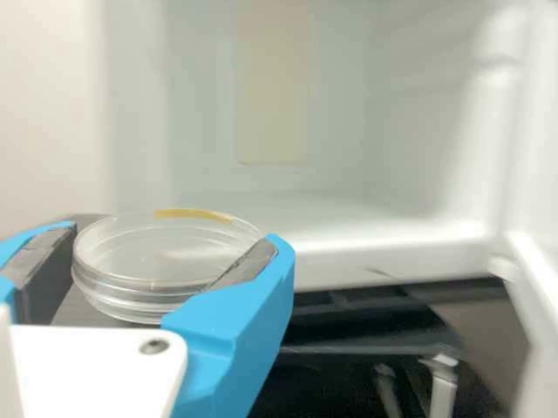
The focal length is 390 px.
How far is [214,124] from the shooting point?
1.771ft

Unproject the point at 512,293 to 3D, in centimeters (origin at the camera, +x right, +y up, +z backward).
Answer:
(18.4, -6.8, -31.2)

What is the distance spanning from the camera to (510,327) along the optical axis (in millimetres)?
334

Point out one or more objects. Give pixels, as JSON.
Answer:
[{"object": "petri dish", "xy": [132, 282]}]

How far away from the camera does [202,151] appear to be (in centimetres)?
54.7

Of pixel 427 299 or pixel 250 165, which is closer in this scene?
pixel 427 299

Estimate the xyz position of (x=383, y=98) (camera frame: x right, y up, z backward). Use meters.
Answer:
(0.139, 0.146, -0.525)

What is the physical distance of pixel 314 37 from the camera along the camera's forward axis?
1.711 ft

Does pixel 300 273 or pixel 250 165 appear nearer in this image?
pixel 300 273

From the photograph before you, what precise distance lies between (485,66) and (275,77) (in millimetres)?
270

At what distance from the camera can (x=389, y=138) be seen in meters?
0.510

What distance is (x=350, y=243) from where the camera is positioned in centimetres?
31.5

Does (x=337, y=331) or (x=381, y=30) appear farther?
(x=381, y=30)

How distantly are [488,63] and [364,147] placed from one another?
23.1cm

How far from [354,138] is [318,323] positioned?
32.2 centimetres

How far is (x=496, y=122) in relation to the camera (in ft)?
1.056

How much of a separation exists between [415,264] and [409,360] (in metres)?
0.074

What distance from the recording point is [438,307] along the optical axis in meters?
0.317
